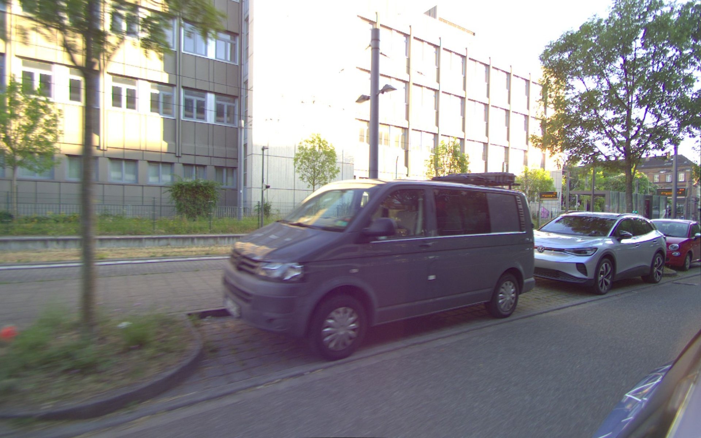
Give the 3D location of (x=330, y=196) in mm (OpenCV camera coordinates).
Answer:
(-189, -217, 4571)

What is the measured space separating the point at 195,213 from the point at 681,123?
22425 millimetres

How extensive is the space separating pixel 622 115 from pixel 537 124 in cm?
266

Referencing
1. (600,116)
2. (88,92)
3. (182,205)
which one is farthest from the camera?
(182,205)

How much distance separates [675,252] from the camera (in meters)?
10.7

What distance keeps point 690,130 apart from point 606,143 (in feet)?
5.80

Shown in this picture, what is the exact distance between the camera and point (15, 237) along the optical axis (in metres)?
13.3

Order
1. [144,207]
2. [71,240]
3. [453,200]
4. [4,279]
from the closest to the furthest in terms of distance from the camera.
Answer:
[453,200]
[4,279]
[71,240]
[144,207]

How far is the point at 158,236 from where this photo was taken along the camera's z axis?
15.1 m

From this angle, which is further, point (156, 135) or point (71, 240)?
point (156, 135)

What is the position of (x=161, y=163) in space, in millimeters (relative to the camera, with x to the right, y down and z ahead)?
(-12899, -3465, 25392)

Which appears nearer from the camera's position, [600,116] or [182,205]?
[600,116]

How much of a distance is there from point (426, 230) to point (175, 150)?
25.1 metres

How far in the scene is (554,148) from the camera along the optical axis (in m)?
12.0

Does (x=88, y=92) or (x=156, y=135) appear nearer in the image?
(x=88, y=92)

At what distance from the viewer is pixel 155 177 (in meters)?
25.4

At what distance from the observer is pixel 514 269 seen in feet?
18.9

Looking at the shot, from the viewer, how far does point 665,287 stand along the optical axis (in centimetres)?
790

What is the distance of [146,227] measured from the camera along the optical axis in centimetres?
1713

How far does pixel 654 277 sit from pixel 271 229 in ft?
30.8

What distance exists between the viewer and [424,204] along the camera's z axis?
4535 mm

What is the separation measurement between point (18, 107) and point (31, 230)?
5.47m

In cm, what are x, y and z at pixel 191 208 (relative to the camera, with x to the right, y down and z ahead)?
(-953, -39, 2230)
